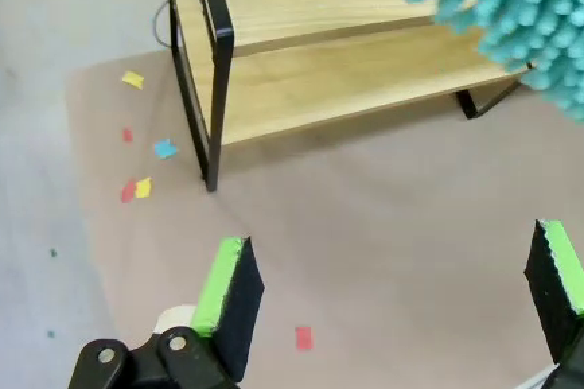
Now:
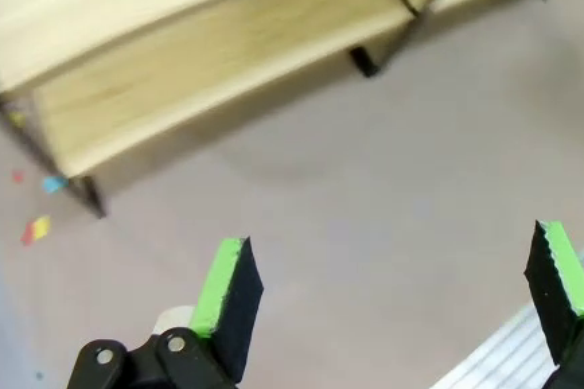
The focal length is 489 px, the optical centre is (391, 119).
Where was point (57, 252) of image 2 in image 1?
[156, 216]
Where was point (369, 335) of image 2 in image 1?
[435, 349]
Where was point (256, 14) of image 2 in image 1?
[405, 40]
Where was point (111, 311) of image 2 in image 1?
[199, 283]
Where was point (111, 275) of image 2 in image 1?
[207, 249]
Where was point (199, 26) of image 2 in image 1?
[355, 39]
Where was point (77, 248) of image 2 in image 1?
[178, 217]
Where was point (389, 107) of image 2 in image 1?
[485, 148]
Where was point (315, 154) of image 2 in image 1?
[416, 177]
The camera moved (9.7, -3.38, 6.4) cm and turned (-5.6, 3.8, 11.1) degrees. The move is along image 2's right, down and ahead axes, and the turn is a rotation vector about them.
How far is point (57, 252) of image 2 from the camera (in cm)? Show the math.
Match in image 1: (156, 216)
Lens distortion: too large to triangulate
Depth by eye ~ 46.7 cm
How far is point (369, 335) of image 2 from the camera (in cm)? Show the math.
Match in image 1: (435, 349)
Lens distortion: too large to triangulate
Depth by eye ~ 56.3 cm
